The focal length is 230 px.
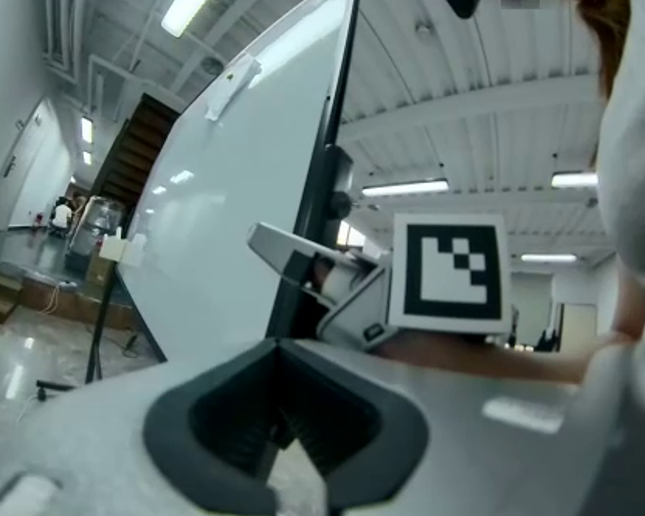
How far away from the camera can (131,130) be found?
6.835 feet

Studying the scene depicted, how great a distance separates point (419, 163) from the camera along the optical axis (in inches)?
107.25

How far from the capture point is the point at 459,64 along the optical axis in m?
1.33

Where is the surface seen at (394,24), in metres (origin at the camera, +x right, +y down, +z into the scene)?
(0.582, -1.501, 1.125)

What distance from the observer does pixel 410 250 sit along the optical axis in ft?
0.46

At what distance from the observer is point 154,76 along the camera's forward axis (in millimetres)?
1655

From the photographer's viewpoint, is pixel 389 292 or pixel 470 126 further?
pixel 470 126

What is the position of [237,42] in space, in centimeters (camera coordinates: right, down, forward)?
(-59.7, -176.3, 134.4)

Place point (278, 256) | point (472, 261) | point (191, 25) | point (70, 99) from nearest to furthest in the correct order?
point (472, 261) < point (278, 256) < point (191, 25) < point (70, 99)

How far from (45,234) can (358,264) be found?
19.926 feet

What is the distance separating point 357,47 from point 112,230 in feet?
10.89

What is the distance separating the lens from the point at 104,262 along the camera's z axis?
5.922 feet

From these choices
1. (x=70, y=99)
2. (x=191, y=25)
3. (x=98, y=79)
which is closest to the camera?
(x=191, y=25)

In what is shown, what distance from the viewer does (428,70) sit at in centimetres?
145.4

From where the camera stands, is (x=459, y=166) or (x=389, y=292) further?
(x=459, y=166)

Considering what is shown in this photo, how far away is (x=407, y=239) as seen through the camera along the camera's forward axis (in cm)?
14.1

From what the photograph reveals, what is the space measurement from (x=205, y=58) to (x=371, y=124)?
1.62m

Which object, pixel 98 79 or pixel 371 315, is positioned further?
pixel 98 79

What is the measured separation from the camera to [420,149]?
2.46m

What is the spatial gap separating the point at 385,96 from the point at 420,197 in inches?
77.34

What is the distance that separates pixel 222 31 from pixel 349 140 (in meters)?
1.59

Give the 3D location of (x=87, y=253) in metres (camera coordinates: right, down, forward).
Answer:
(-2.804, 0.038, 1.947)

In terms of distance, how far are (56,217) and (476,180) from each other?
24.179ft
